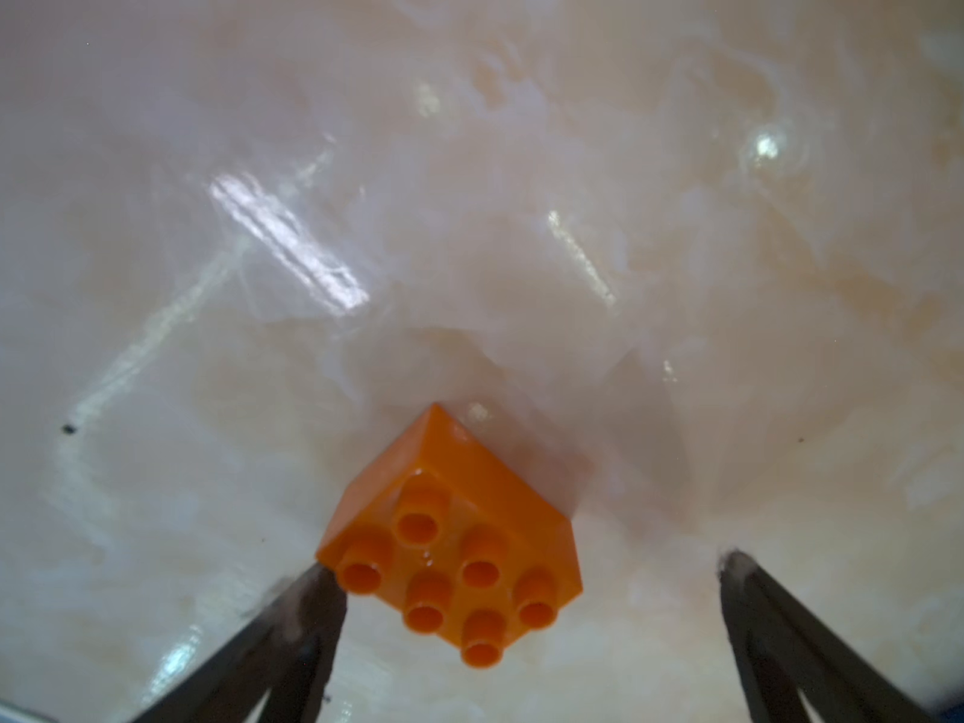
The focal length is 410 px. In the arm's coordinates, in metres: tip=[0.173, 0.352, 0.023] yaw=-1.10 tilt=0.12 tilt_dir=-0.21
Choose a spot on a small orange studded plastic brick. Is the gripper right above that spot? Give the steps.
Small orange studded plastic brick: pixel (455, 550)
Spot straight below the gripper: (528, 583)
Gap right in the picture: about -0.016 m
Gap up in the picture: about 0.018 m
Picture right, in the arm's axes = (cos(yaw), sin(yaw)) = (cos(-1.10), sin(-1.10)) = (0.454, -0.891)
Picture up, in the arm's axes = (-sin(yaw), cos(yaw)) = (0.891, 0.454)
Move = gap right * picture right + gap up * picture up = -0.016 * (0.454, -0.891) + 0.018 * (0.891, 0.454) = (0.009, 0.022) m
New position = tip + move = (0.173, 0.352) + (0.009, 0.022) = (0.182, 0.374) m
Length of the move = sqrt(0.009^2 + 0.022^2) = 0.024 m
Lined up (within 0.02 m)? 0.024 >= 0.02, so no
